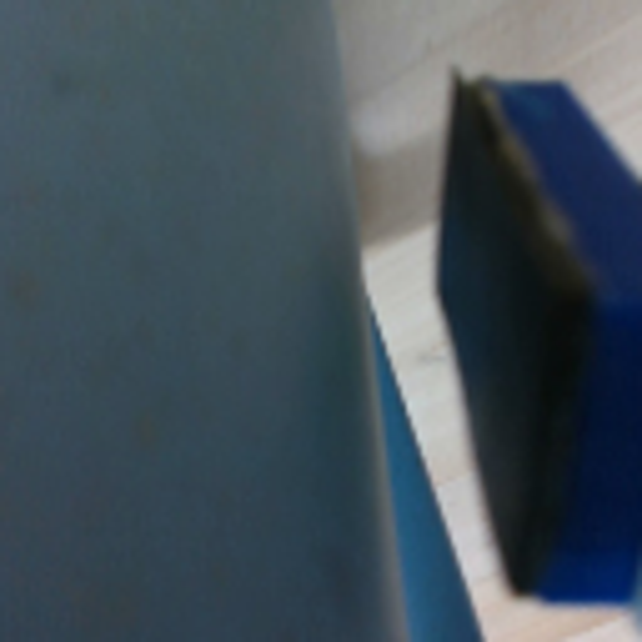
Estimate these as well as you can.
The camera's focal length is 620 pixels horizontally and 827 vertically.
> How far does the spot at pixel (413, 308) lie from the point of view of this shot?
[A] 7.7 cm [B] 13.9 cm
[B]
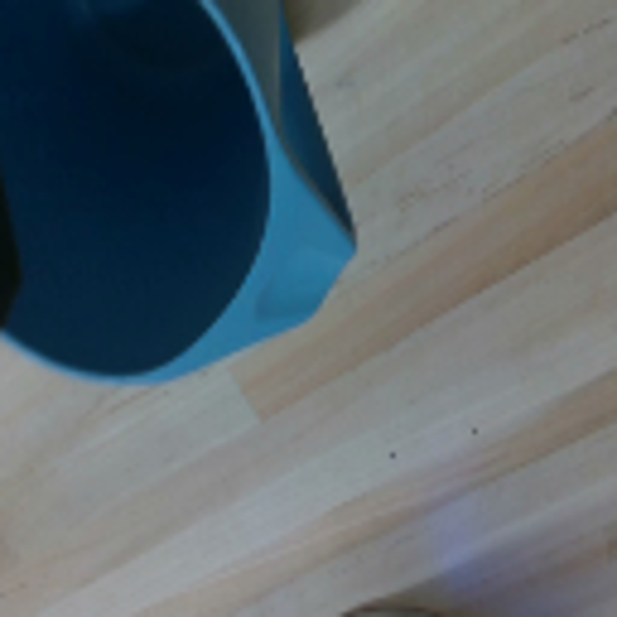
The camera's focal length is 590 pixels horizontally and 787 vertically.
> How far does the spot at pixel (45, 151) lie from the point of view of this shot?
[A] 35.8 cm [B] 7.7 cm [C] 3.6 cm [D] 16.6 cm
[D]
